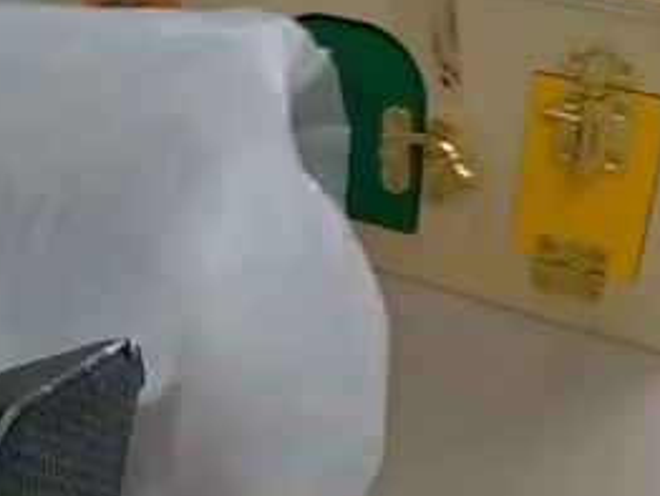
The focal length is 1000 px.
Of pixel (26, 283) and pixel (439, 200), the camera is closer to pixel (26, 283).
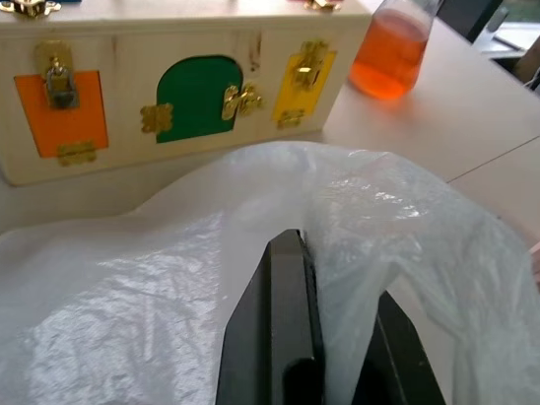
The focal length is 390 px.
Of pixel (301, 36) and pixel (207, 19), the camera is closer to pixel (207, 19).
